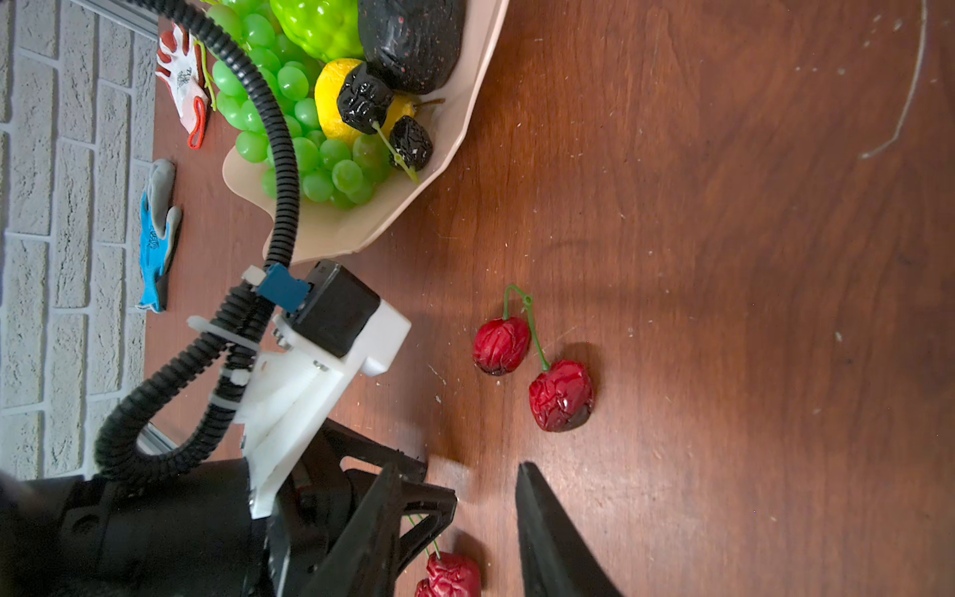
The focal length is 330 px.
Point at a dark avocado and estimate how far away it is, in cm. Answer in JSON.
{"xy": [409, 32], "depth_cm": 16.6}
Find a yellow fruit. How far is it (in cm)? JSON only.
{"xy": [333, 75], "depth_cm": 20.1}
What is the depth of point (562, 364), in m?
0.157
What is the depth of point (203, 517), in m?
0.138
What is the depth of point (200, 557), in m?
0.133
